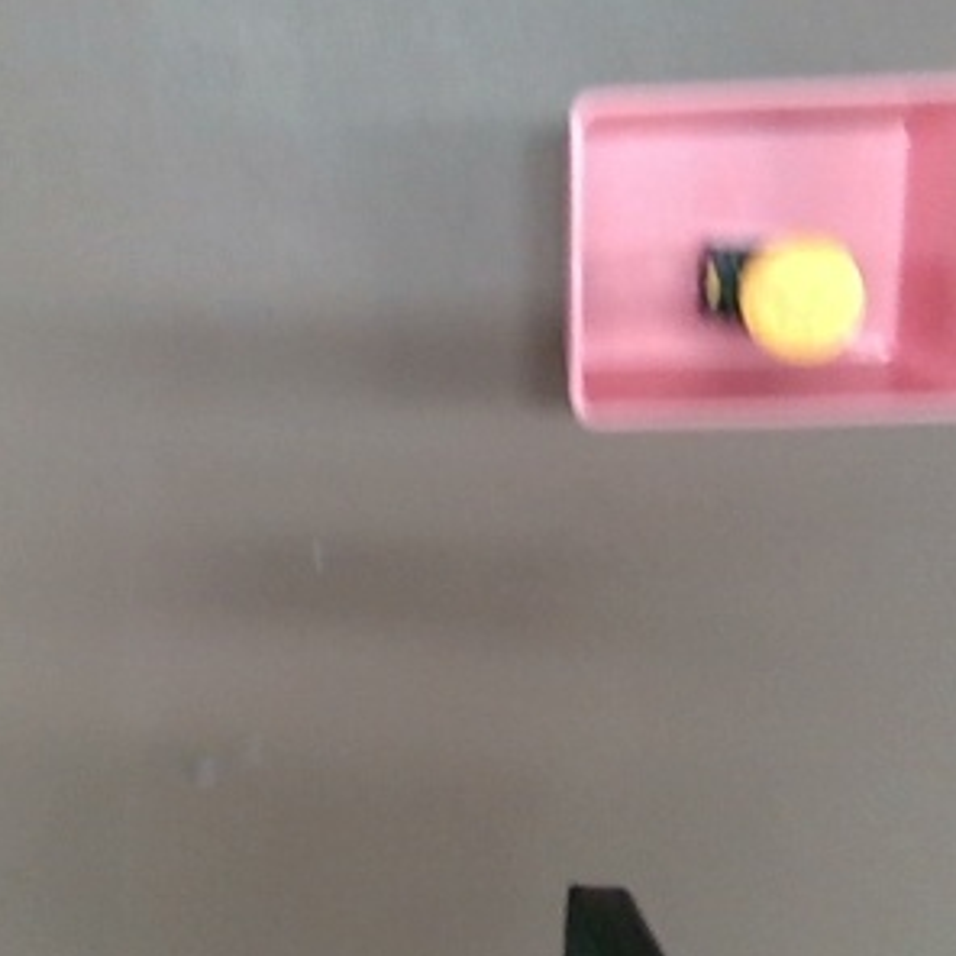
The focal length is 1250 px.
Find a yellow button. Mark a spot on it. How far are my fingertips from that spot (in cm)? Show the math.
Where the fingertips would meet: pixel (210, 918), depth ≈ 16.4 cm
Yellow button: pixel (805, 289), depth ≈ 39.9 cm
Forward = object depth − fingertip depth = 39.9 − 16.4 = 23.5 cm
Right of the fingertips ≈ 17.5 cm
Down from the fingertips ≈ -11.6 cm
Straight-line distance = √(forward² + right² + down²) = √(23.5² + 17.5² + (-11.6)²) = 31.5 cm
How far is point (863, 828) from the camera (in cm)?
53.4
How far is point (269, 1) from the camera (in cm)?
47.7
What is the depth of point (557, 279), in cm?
49.4
